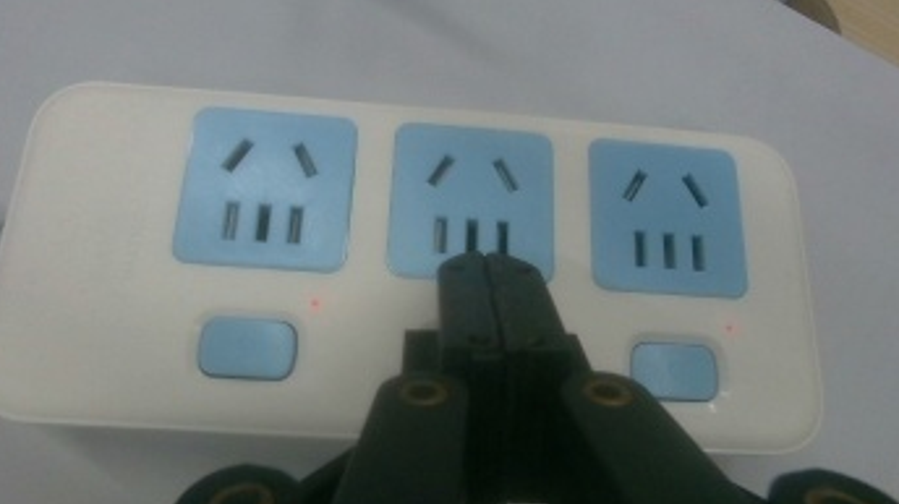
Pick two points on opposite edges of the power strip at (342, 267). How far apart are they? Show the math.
True span ≈ 16.3 cm
Edges: (1, 249), (808, 293)
Apparent span = √((808 − 1)² + (293 − 249)²) = 808 px
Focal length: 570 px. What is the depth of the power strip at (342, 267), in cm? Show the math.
Distance = focal length × true span / apparent span = 570 × 16.3 / 808 = 11.5 cm
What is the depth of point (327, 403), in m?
0.106
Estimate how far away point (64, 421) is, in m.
0.102
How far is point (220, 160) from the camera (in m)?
0.116
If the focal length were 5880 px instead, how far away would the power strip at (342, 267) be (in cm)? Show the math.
Distance = focal length × true span / apparent span = 5880 × 16.3 / 808 = 118.6 cm
